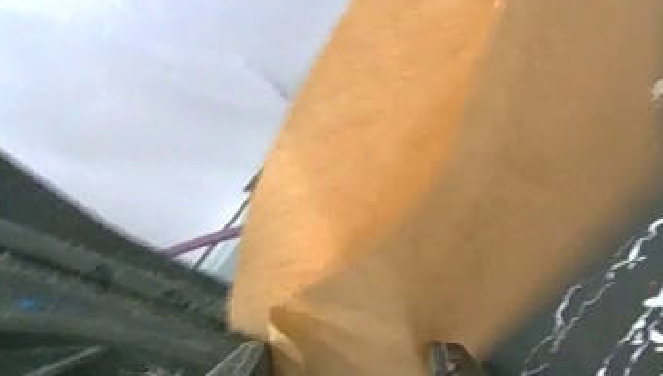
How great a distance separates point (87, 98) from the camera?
2.407 ft

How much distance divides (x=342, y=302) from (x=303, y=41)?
2.082ft

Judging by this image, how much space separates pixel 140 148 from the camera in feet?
2.546

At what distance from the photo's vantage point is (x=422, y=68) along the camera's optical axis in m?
0.134

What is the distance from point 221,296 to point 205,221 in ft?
2.284

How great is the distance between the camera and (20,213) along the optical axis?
156 mm

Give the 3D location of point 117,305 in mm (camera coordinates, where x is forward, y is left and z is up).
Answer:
(151, 38, -21)

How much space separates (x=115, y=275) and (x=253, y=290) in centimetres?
2.8

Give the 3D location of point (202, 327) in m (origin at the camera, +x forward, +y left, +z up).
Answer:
(0.153, 0.024, -0.026)

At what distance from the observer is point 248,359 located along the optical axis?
13.2 cm

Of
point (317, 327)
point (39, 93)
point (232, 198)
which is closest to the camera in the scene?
point (317, 327)

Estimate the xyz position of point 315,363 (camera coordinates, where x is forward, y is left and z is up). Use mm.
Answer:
(148, 3, -32)

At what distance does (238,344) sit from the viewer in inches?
5.96

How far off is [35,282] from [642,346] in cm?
37.1

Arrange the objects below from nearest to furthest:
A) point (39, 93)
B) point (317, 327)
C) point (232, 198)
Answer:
point (317, 327)
point (39, 93)
point (232, 198)

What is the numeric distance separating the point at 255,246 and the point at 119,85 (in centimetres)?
61.7

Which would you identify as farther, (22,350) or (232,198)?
(232,198)

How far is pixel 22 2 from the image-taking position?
2.205 feet

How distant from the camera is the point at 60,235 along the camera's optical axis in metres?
0.156

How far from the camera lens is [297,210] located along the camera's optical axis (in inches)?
5.63

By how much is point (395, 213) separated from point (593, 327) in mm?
369
